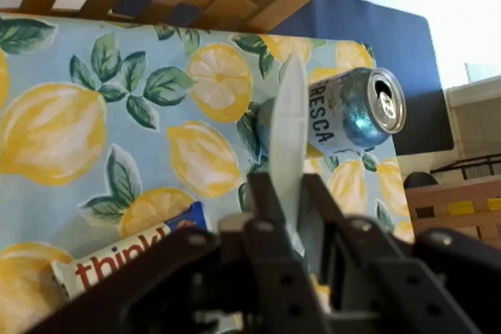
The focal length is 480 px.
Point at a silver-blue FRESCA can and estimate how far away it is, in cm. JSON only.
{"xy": [357, 100], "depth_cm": 37.4}
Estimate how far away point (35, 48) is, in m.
0.335
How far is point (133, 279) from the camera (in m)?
0.105
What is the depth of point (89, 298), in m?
0.099
